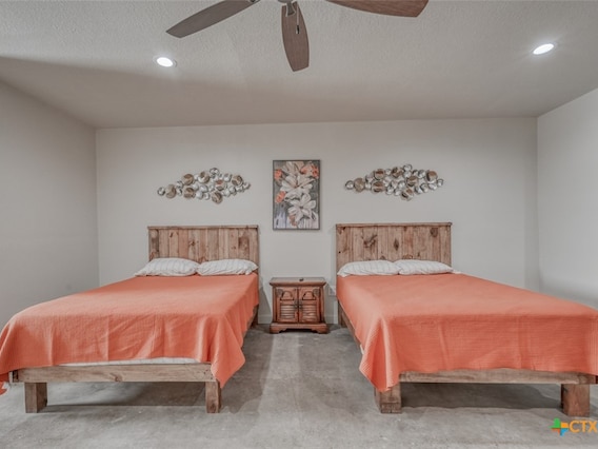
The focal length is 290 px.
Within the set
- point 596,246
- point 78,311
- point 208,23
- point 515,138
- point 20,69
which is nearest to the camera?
point 208,23

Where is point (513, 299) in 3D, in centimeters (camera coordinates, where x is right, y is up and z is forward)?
(147, -51, 199)

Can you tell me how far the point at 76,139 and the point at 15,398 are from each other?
2.71m

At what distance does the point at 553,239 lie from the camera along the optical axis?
3.30 m

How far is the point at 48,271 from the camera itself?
3059 millimetres

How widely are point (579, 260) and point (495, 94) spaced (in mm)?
1919

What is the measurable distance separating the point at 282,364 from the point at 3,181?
2897 millimetres

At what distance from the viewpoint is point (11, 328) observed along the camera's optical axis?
1.81m

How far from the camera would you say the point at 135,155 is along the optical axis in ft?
12.5

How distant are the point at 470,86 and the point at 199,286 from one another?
310 cm

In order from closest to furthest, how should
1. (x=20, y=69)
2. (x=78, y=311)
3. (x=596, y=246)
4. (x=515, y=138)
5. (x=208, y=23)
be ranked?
(x=208, y=23) → (x=78, y=311) → (x=20, y=69) → (x=596, y=246) → (x=515, y=138)

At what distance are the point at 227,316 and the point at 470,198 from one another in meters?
3.20

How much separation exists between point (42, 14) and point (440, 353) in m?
3.13

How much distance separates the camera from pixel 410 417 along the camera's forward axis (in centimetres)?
178

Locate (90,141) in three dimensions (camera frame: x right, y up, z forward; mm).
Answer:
(-2612, 1034, 3715)

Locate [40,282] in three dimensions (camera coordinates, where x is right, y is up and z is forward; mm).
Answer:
(-2561, -579, 2953)

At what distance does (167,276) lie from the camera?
3211 millimetres

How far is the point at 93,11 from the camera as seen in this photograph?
1759 millimetres

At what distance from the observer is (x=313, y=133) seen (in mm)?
3660

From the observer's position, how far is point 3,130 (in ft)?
8.60

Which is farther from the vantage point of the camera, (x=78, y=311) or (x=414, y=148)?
(x=414, y=148)

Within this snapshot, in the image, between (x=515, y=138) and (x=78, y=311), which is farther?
(x=515, y=138)
